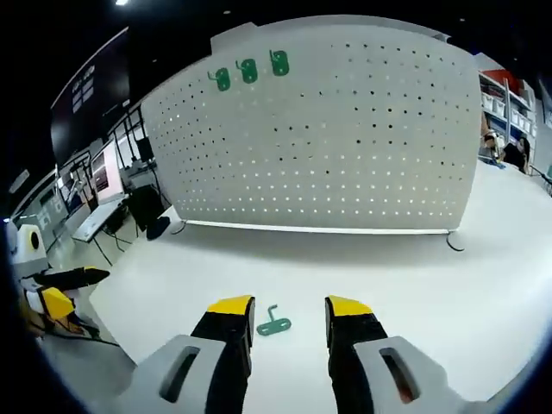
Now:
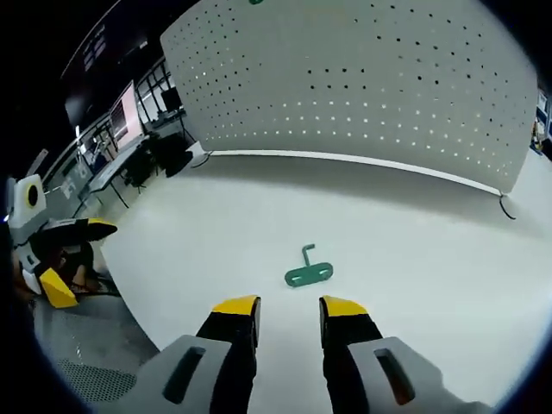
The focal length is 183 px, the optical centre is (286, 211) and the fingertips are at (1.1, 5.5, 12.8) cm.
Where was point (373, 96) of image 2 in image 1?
[334, 178]
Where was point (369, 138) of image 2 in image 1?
[330, 212]
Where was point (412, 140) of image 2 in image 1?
[369, 209]
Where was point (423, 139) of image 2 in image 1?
[378, 207]
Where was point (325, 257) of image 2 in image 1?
[285, 314]
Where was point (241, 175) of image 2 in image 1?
[215, 246]
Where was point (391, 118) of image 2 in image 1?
[349, 195]
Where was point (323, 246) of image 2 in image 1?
[282, 305]
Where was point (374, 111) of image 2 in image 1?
[334, 191]
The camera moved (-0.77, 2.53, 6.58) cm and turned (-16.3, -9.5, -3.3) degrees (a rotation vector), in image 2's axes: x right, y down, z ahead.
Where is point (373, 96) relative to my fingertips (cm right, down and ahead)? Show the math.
Match in image 1: (334, 178)
Lens distortion: too large to triangulate
Depth by eye ~ 19.1 cm
Right of the camera ~ 11.8 cm
Down from the camera ~ -15.8 cm
Offset = (right, down, depth) - fingertips = (11.8, -15.8, 19.1) - (1.1, 5.5, 12.8) = (10.7, -21.3, 6.3) cm
Would the fingertips close on that exact spot? no
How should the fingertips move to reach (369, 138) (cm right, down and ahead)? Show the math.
Match in image 1: (330, 212)
Lens distortion: too large to triangulate
Depth by eye ~ 24.3 cm
Right of the camera ~ 12.7 cm
Down from the camera ~ -11.2 cm
Offset = (right, down, depth) - fingertips = (12.7, -11.2, 24.3) - (1.1, 5.5, 12.8) = (11.6, -16.7, 11.5) cm
Would the fingertips close on that exact spot? no
